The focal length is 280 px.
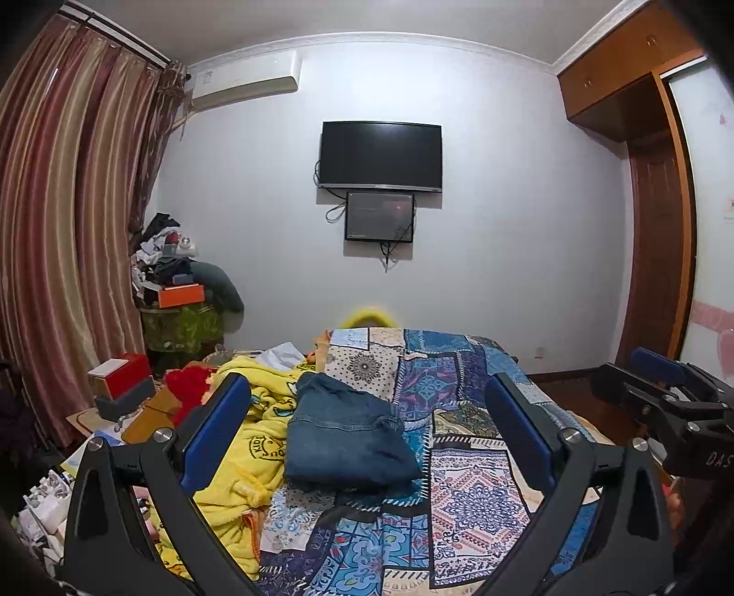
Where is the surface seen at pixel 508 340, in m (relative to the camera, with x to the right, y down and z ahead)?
(0.981, 0.311, 1.771)

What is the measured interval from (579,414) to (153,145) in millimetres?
3470

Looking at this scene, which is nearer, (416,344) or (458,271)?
(416,344)

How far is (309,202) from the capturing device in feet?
5.381

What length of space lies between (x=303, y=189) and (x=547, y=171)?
1668 millimetres

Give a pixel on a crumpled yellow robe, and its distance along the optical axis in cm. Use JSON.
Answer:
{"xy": [243, 459], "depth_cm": 44.8}

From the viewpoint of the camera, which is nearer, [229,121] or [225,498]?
[225,498]

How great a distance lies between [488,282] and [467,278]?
151 millimetres

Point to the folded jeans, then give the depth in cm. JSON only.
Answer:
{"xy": [344, 436], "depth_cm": 47.0}

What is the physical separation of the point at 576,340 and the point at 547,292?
54.4 cm

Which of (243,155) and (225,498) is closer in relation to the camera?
(225,498)

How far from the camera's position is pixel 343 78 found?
147.4 centimetres

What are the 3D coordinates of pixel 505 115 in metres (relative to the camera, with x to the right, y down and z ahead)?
(0.947, -1.246, 1.478)

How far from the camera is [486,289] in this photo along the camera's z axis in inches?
67.14

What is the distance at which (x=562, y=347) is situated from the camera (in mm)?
1771

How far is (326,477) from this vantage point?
0.379 m

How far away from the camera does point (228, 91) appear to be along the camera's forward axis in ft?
4.609

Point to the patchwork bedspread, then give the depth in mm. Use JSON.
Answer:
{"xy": [468, 486], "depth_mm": 390}

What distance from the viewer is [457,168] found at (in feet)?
5.150

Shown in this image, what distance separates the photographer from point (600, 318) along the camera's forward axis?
1.714 metres

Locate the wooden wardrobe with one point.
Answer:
[642, 138]
